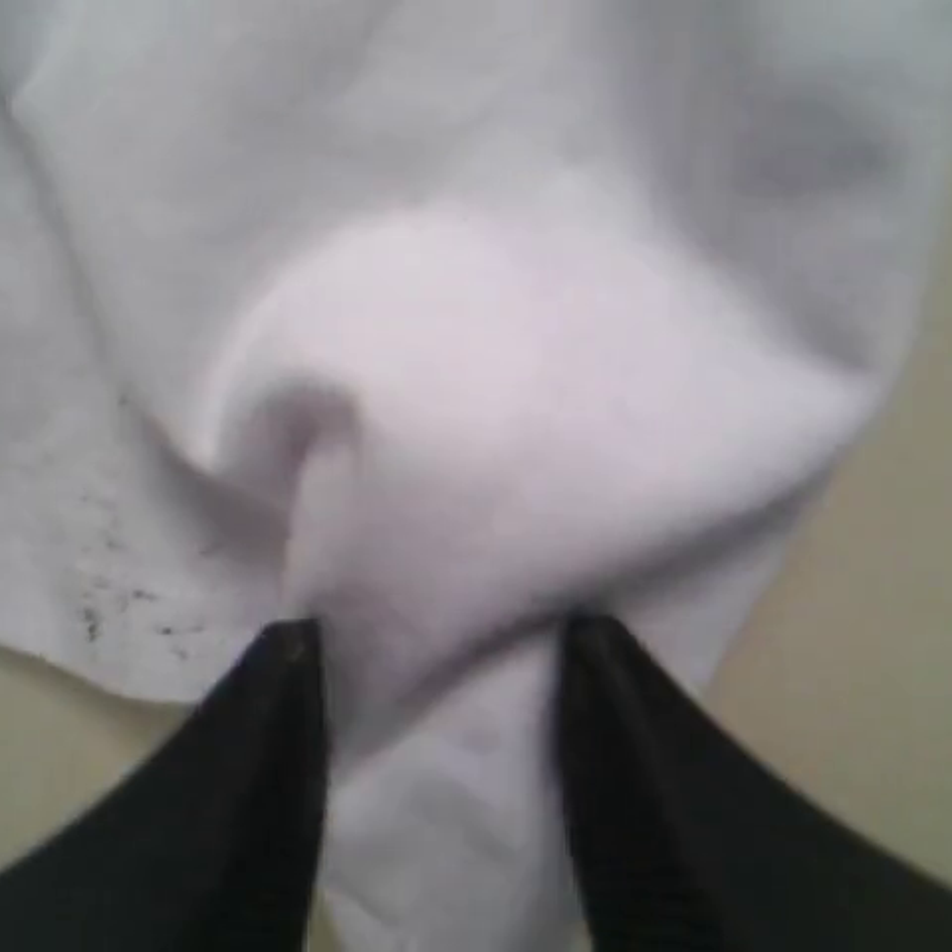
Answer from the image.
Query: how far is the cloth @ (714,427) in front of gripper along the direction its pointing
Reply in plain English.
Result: The axial distance from the jaws to the cloth @ (714,427) is 0.6 cm.
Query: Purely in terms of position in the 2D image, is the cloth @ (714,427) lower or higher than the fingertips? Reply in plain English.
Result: The cloth @ (714,427) is higher in the 2D image.
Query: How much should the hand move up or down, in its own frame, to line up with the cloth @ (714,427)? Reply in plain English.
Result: The vertical component of the cloth @ (714,427)'s offset from the gripper axis, in the wrist image, is 3.2 cm up.
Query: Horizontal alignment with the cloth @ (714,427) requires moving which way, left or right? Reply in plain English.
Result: In this image, the cloth @ (714,427) sits on the gripper's right.
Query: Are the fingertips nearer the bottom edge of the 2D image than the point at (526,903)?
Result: No.
